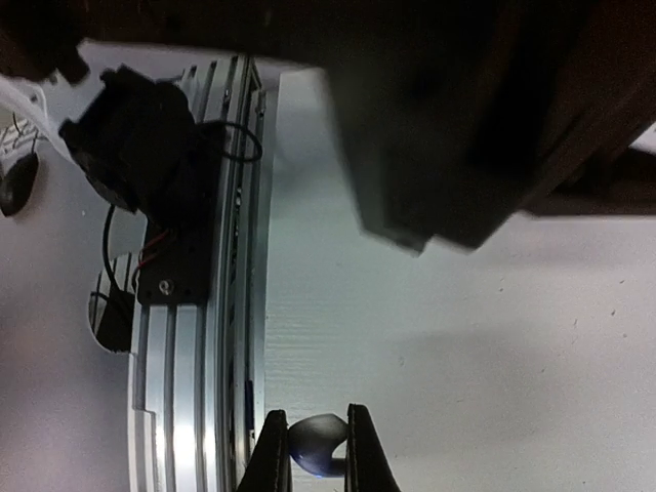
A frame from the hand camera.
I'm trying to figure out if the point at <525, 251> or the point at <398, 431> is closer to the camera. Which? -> the point at <398, 431>
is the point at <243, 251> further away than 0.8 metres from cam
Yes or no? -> no
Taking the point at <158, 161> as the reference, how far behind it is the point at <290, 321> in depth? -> 0.069 metres
